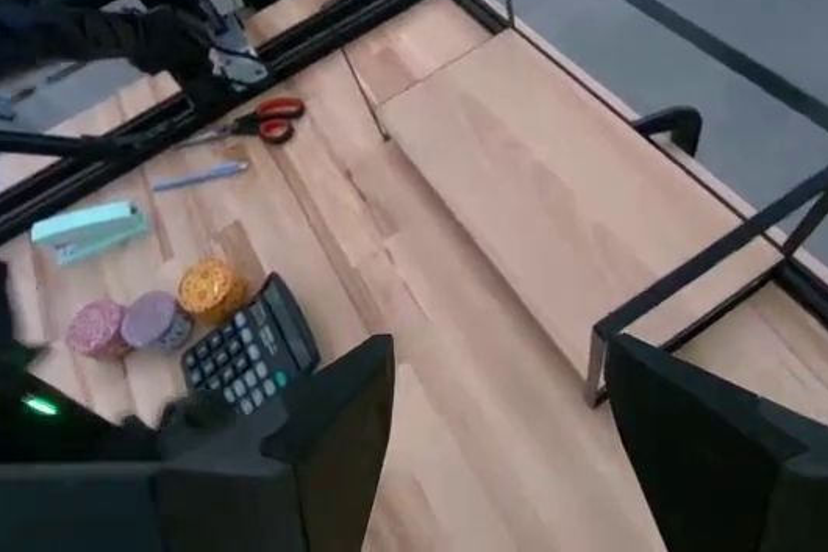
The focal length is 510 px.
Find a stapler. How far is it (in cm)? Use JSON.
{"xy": [88, 230], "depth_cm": 61.9}
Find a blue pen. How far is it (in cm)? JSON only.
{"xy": [230, 168], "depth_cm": 65.9}
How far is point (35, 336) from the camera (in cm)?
59.4
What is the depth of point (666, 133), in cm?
54.7
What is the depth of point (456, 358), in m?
0.48
